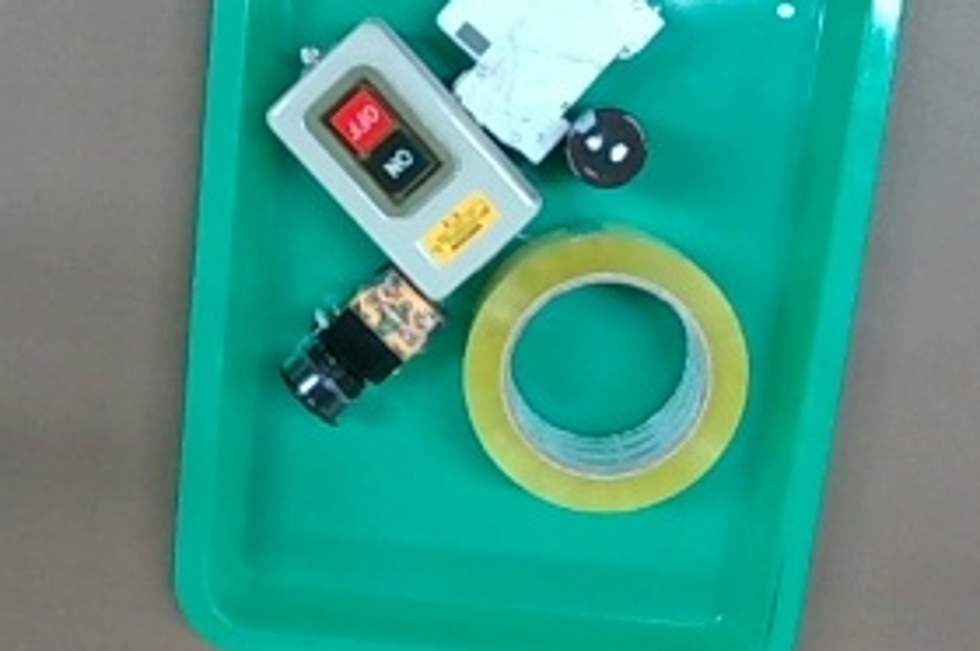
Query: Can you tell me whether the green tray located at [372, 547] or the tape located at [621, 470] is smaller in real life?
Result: The tape
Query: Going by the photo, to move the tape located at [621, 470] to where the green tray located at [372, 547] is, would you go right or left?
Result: Left
